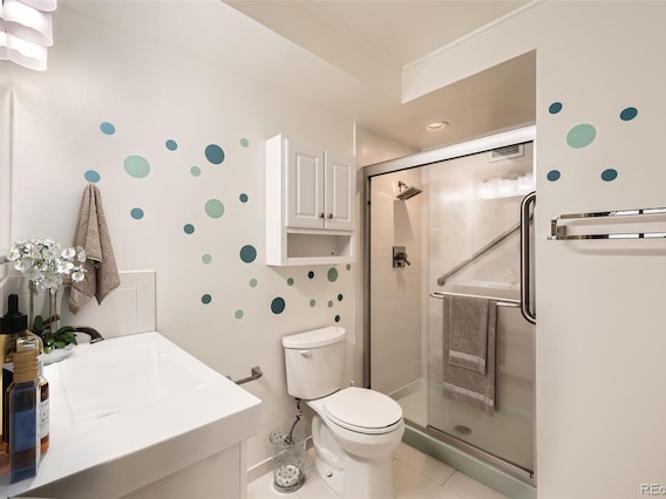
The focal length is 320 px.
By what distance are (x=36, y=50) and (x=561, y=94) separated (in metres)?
1.95

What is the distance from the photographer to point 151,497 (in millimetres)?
588

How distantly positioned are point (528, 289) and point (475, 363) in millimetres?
562

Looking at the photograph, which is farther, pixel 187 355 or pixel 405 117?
pixel 405 117

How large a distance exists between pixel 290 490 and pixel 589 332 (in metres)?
1.59

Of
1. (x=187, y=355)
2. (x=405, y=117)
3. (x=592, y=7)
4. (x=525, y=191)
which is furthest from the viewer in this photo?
(x=405, y=117)

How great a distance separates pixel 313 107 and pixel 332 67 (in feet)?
1.37

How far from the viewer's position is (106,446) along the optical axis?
0.57m

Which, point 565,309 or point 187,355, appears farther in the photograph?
point 565,309

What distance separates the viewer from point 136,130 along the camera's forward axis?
139 centimetres

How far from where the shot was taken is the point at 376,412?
61.5 inches

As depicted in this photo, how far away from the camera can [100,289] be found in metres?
1.23

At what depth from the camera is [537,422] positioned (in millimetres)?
1421

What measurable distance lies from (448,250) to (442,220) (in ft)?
0.66

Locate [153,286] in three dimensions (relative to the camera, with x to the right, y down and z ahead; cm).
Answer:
(-78, 16, 141)

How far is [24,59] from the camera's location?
1.00 meters

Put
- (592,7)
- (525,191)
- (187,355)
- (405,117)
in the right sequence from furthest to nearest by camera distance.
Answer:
(405,117), (525,191), (592,7), (187,355)

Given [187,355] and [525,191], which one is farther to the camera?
[525,191]

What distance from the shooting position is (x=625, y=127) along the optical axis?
1.20m

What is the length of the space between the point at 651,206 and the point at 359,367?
1.84m

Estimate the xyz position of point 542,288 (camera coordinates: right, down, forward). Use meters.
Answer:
(0.94, 0.18, 1.41)

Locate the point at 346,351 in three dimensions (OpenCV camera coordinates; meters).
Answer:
(0.10, 0.72, 2.23)

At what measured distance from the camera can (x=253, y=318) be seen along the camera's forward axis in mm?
1756
